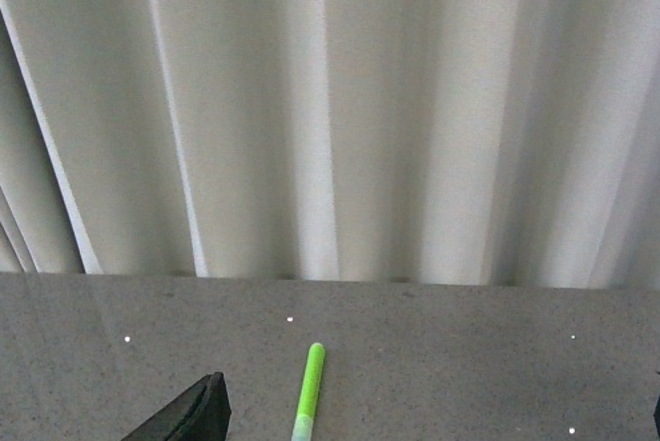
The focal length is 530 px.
vertical offset, wrist-cam image, gripper line to the green marker at 301,437
Report lengths in inches.
Answer: 10.4 inches down.
Determine the left-right offset of the green marker at 301,437 from the fingertips. Report lengths in inches.
Answer: 3.2 inches left.
how far do I still have to push forward to be even with the green marker at 301,437
Report lengths in inches.
Answer: 9.5 inches.
